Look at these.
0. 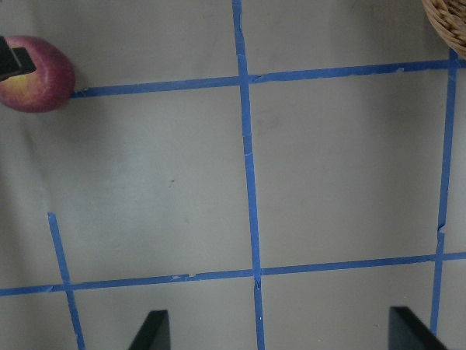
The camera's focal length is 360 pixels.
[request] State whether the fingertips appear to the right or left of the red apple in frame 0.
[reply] right
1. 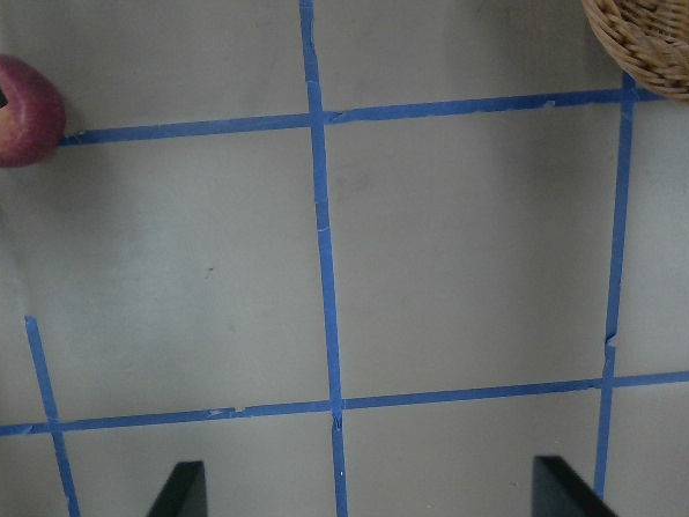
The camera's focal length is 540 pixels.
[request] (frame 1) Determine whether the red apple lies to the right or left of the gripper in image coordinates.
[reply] left
